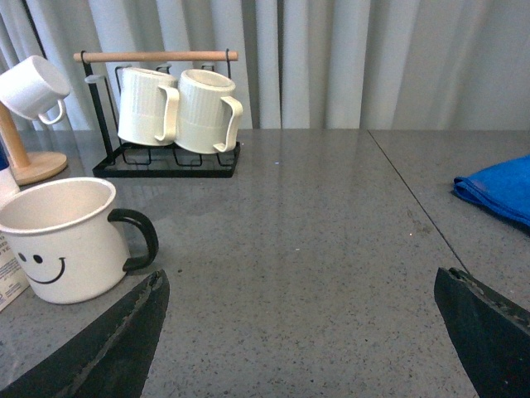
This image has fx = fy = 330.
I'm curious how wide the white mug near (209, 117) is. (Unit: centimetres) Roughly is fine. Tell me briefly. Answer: roughly 9cm
